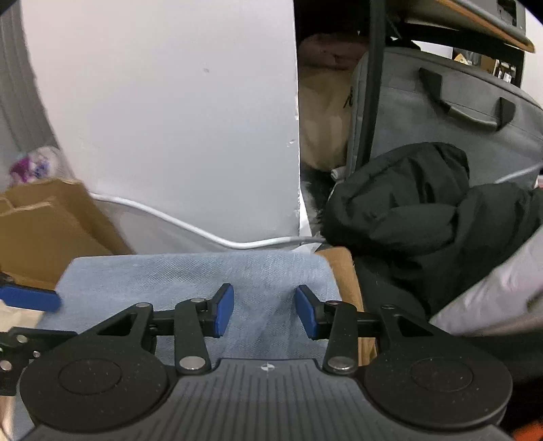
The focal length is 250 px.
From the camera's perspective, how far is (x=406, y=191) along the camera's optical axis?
0.802 feet

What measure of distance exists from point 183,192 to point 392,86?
0.331 m

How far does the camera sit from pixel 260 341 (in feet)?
0.387

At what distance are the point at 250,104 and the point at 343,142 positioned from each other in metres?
0.271

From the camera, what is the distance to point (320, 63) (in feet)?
1.434

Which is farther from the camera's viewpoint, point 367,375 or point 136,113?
point 136,113

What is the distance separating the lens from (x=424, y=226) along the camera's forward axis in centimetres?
19.3

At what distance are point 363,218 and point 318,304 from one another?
132 millimetres

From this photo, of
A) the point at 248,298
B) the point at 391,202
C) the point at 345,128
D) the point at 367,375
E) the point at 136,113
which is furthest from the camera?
the point at 345,128

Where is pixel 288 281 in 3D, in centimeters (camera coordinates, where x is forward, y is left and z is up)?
(13.8, -1.1, -3.0)

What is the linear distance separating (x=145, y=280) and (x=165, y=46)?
175 millimetres

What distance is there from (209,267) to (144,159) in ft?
0.457

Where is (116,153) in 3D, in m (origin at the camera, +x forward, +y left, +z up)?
(0.204, 0.149, 0.072)

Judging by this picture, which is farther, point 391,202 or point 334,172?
point 334,172

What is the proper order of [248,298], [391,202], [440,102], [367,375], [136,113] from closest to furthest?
[367,375] → [248,298] → [136,113] → [391,202] → [440,102]

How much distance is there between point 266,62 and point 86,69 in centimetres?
16.0

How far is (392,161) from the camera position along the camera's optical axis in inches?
10.67

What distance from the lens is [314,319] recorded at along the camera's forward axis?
0.087 metres

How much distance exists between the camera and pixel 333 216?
0.215m

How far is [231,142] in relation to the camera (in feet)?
0.696

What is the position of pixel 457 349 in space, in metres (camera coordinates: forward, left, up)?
(0.050, -0.054, -0.035)

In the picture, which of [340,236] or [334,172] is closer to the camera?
[340,236]

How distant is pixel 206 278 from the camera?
0.142 metres
